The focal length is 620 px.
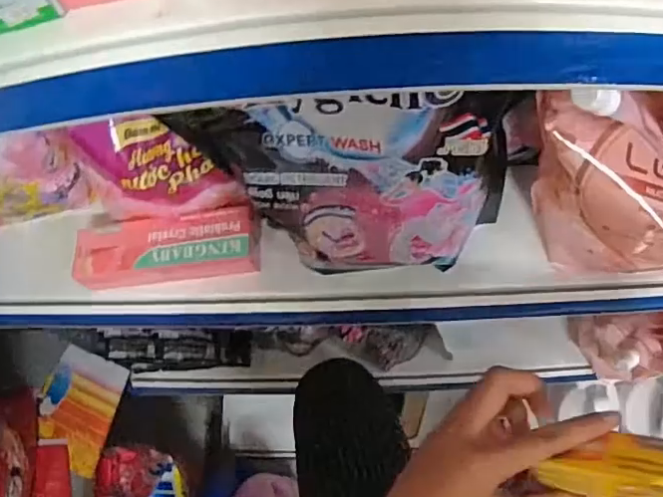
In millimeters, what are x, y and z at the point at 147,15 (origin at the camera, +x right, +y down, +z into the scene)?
(-82, -97, 242)

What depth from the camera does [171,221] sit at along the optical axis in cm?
54.3

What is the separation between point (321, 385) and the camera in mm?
775

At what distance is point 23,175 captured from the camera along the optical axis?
1.751ft

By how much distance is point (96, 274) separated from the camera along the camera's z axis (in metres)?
0.539

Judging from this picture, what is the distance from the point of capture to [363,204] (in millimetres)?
430

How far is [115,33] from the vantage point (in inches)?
9.65

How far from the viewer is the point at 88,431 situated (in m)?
0.835

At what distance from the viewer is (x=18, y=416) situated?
0.805 metres

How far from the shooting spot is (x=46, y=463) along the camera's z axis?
827 mm
